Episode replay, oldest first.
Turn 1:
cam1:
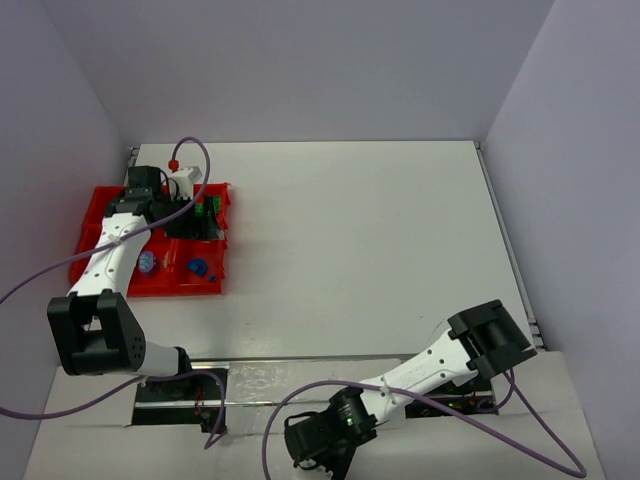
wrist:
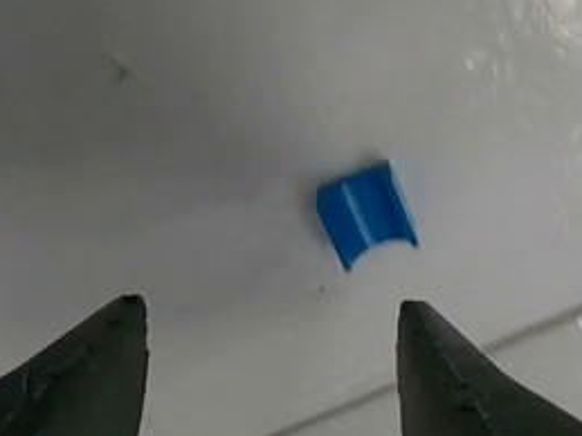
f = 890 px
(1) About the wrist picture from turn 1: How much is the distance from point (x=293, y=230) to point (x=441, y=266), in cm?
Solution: 3.3
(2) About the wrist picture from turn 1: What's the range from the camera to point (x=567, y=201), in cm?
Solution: 18.3
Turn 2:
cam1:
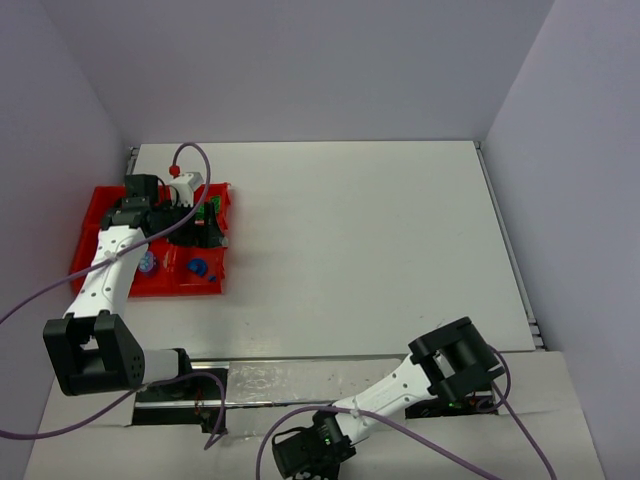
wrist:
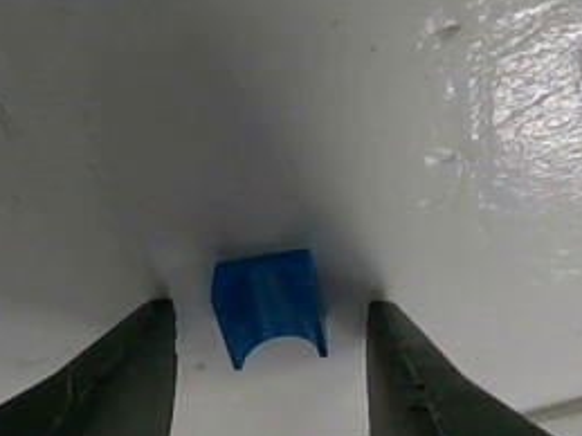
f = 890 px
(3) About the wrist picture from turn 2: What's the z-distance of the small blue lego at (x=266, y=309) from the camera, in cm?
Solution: 14.1
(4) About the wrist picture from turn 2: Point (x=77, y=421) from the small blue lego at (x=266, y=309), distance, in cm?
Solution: 5.2
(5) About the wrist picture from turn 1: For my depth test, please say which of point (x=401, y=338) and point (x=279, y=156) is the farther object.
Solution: point (x=279, y=156)
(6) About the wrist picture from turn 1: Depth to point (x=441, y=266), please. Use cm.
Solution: 19.0
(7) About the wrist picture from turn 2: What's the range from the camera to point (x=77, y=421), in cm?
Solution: 9.3
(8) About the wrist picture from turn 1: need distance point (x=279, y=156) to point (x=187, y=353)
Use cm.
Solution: 5.2
